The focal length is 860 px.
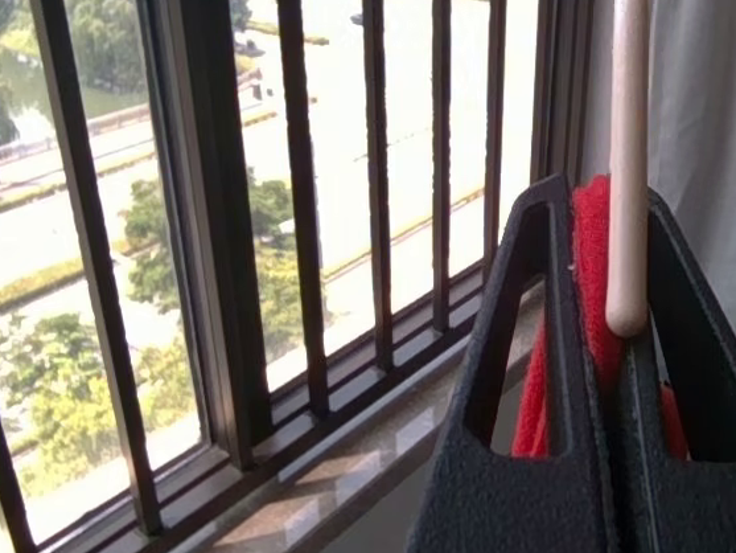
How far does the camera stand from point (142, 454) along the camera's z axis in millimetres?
964

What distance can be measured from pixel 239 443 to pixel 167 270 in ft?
0.785

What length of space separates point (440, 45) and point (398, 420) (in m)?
0.544

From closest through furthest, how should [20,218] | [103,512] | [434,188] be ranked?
[20,218]
[103,512]
[434,188]

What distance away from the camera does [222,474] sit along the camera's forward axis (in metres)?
1.104

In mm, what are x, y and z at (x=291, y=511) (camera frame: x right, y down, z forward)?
(-93, 294, 1134)

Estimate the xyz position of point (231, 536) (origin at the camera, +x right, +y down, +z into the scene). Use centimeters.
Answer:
(-16.0, 31.2, 109.9)

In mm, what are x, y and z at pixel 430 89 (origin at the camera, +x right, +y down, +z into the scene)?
(87, -262, 1195)

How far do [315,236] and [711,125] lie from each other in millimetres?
487

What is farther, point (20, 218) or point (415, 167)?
point (415, 167)

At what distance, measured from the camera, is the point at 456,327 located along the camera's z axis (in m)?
1.339

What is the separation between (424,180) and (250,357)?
1.209 feet

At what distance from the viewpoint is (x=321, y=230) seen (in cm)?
113.3

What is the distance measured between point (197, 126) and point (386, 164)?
1.074 feet

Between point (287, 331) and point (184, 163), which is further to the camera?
point (287, 331)

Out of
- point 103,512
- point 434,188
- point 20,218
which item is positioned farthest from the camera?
point 434,188

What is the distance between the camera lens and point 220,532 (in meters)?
1.089

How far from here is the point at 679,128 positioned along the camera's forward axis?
32.72 inches

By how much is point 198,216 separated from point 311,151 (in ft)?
0.538

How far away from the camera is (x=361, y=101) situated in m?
1.112

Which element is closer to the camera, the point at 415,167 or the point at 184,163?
the point at 184,163

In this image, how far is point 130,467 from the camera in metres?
0.965

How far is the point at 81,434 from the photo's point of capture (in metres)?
0.969
